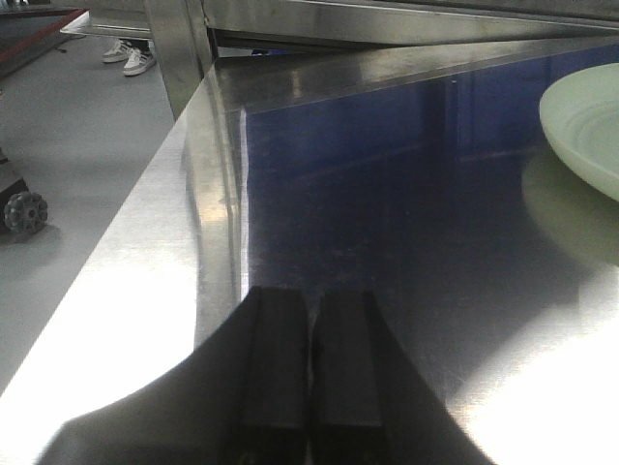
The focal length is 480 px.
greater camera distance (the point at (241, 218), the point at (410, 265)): The point at (241, 218)
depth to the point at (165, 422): 68mm
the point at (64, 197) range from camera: 1765mm
